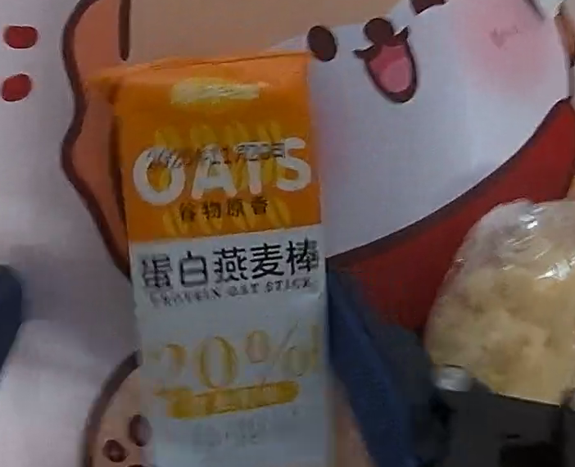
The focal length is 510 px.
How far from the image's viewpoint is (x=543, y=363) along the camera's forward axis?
0.381 feet

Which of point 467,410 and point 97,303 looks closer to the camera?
point 467,410

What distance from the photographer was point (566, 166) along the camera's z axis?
0.15m

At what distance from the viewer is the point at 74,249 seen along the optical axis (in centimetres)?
11.5

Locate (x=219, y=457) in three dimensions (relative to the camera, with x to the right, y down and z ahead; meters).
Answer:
(-0.013, 0.053, 0.109)

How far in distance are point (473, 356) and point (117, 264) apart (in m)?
0.09

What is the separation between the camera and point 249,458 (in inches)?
4.35

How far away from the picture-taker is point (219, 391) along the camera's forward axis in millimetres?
108

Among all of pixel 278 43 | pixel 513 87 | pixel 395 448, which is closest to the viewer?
pixel 395 448

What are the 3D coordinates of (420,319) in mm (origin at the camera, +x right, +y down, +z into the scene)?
(38, 25, 139)

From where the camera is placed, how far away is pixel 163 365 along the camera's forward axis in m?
0.10

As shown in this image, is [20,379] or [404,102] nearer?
[20,379]

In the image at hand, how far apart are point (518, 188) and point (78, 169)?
12.9cm

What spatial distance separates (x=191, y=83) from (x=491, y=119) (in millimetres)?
94

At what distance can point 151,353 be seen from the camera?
0.10 m

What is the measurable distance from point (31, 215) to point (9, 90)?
0.109 ft

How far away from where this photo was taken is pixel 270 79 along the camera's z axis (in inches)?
4.18

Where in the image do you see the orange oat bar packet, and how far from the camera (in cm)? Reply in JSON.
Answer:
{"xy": [224, 239], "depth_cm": 10.6}
